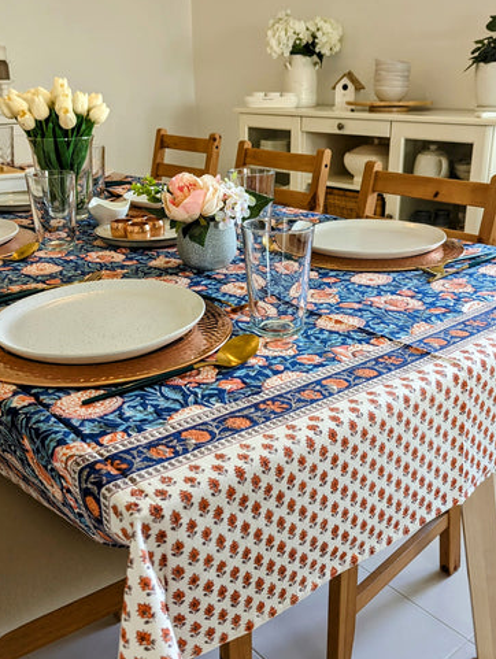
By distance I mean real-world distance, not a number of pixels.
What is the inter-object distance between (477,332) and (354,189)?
202 cm

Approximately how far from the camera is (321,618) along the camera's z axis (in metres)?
1.40

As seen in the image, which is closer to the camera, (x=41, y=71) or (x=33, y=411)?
(x=33, y=411)

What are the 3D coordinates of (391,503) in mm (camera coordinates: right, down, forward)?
(166, 202, 785)

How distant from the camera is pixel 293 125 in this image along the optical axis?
303cm

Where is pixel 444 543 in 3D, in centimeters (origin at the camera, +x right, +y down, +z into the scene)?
(43, 47, 150)

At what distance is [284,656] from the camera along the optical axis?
4.31ft

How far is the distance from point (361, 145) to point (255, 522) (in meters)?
2.56

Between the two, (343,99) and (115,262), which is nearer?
(115,262)

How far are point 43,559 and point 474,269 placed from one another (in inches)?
33.3

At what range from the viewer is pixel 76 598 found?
34.7 inches

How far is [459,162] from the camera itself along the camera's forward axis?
8.27 ft

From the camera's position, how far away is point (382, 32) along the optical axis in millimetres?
3022

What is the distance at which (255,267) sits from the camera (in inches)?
35.5

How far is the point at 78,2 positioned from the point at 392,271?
315 cm

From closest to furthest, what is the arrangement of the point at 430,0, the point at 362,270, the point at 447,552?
the point at 362,270, the point at 447,552, the point at 430,0

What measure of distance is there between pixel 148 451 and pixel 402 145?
2220mm

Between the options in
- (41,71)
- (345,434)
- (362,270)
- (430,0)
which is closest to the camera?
(345,434)

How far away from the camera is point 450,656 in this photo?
51.2 inches

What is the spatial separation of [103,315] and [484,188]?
0.92 metres

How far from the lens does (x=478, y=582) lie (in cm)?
120

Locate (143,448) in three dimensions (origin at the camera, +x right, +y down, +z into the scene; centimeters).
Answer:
(-10, 11, 65)
